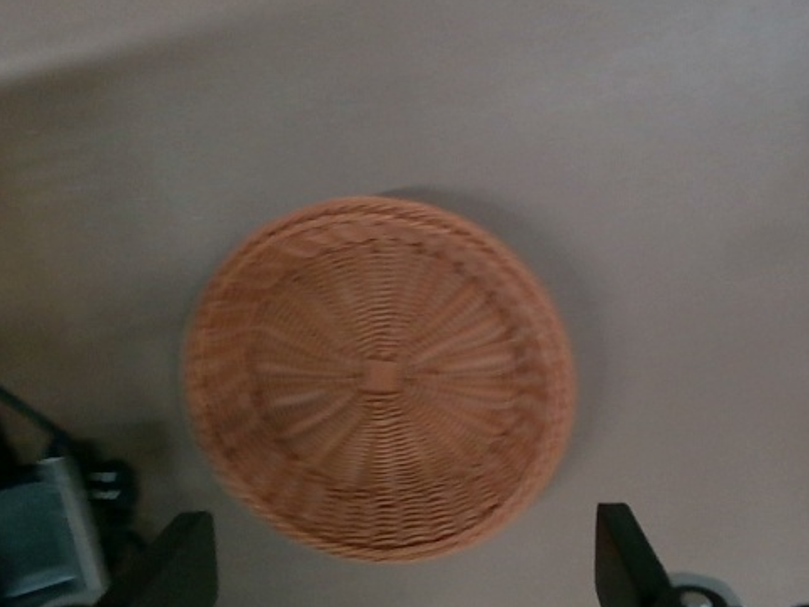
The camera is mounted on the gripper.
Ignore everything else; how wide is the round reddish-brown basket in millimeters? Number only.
290
